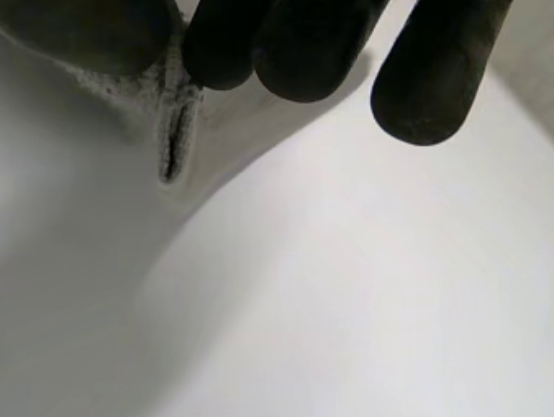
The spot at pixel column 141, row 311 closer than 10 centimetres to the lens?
No.
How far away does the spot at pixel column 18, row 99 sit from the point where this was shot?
Estimated at 26.2 centimetres.
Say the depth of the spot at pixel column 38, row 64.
That's 28.0 centimetres.
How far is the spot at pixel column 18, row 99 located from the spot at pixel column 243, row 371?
Close to 14.6 centimetres.
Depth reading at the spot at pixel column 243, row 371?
26.6 centimetres, roughly.
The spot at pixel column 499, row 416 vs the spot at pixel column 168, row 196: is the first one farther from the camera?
Yes.
